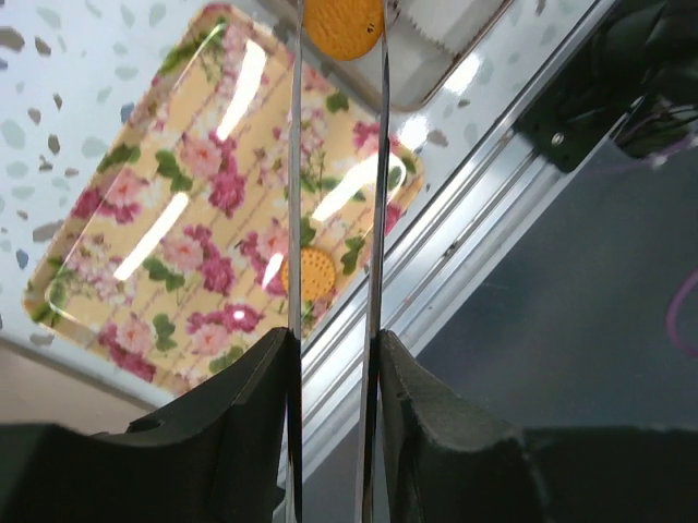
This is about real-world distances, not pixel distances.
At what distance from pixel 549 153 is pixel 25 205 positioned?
1.425 ft

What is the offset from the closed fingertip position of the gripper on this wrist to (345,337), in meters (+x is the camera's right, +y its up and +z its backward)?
(-0.002, -0.044, -0.255)

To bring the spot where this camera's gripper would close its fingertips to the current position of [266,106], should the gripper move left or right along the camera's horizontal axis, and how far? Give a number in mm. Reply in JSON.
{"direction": "left", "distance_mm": 62}

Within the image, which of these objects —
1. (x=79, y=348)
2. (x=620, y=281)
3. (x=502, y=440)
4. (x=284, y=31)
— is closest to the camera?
(x=502, y=440)

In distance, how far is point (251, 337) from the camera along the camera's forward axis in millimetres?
387

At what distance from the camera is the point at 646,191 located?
400 millimetres

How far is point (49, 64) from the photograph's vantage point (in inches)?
12.14

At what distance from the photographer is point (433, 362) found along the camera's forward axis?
1.379ft

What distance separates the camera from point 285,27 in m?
0.322

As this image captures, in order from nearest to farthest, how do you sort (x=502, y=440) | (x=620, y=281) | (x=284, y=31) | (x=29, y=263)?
(x=502, y=440), (x=284, y=31), (x=29, y=263), (x=620, y=281)

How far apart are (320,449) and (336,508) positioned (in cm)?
7.9

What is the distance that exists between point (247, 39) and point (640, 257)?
0.413m

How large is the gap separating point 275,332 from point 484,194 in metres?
0.297

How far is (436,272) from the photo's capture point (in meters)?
0.397

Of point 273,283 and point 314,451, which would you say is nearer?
point 273,283

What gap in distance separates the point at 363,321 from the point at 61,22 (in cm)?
33.1

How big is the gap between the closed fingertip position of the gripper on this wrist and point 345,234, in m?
0.230

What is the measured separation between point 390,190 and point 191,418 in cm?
31.3

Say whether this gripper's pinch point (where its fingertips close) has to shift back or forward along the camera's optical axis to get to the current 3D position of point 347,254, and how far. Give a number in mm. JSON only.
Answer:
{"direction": "forward", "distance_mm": 229}

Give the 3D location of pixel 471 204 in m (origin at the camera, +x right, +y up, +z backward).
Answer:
(0.104, 0.055, -0.383)

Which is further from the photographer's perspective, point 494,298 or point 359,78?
point 494,298

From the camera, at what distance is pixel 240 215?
35.3 centimetres

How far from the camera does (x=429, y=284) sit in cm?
39.9

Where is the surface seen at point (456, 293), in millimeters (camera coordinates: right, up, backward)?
(95, -27, -404)

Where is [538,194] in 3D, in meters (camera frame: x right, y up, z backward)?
(0.167, 0.065, -0.388)

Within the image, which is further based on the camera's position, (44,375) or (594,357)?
(594,357)

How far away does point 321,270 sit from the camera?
36.7 cm
